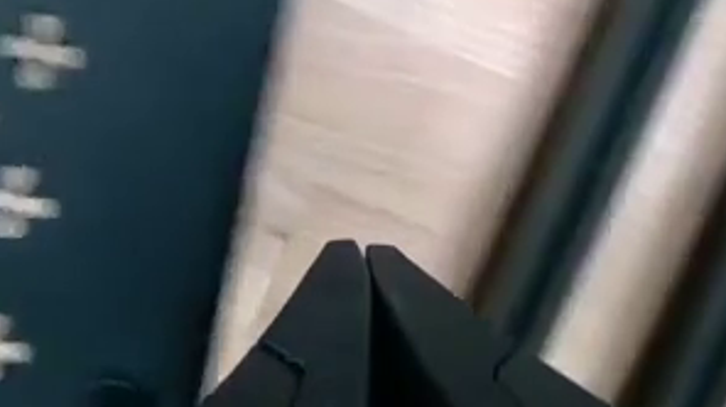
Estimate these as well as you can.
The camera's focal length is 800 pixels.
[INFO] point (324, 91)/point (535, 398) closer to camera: point (535, 398)
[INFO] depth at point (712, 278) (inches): 9.0
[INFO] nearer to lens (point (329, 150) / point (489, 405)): point (489, 405)
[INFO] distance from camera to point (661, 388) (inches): 9.2
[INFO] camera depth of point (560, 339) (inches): 9.2
